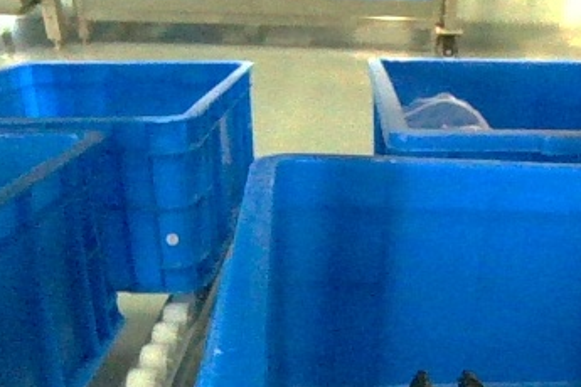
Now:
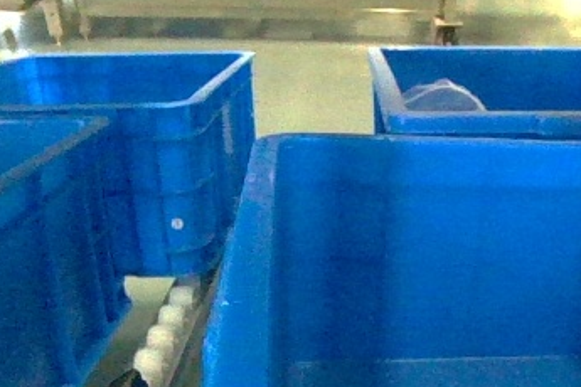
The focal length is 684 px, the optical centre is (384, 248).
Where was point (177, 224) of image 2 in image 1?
[172, 240]
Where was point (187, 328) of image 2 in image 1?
[181, 347]
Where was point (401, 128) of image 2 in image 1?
[402, 146]
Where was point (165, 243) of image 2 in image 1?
[160, 259]
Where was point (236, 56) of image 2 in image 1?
[235, 66]
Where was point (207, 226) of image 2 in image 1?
[203, 241]
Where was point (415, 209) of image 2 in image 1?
[416, 232]
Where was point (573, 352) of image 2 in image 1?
[576, 378]
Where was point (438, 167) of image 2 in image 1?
[440, 190]
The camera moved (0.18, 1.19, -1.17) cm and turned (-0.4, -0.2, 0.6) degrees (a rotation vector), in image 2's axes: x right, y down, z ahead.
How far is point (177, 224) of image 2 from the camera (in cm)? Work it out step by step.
In image 1: (172, 240)
Lens distortion: small
Without the rotation = (172, 240) rotated by (0.4, 0.2, -0.6) degrees = (174, 237)
Shift in y = 237 − 224 = 13 px
Pixels from centre = 237 − 248 = -11 px
Depth = (focal length × move down − pixels from centre × move ahead) / shift = (684 × 1.19 − (-11) × (-1.17)) / 13 = (813.96 − 12.87) / 13 = 801.09 / 13 = 61.6 cm
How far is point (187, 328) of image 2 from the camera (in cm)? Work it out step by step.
In image 1: (181, 347)
Lens distortion: small
Without the rotation = (181, 347) rotated by (0.4, 0.2, -0.6) degrees = (185, 344)
Shift in y = 344 − 328 = 16 px
Pixels from centre = 344 − 248 = 96 px
Depth = (focal length × move down − pixels from centre × move ahead) / shift = (684 × 1.19 − 96 × (-1.17)) / 16 = (813.96 − (-112.32)) / 16 = 926.28 / 16 = 57.9 cm
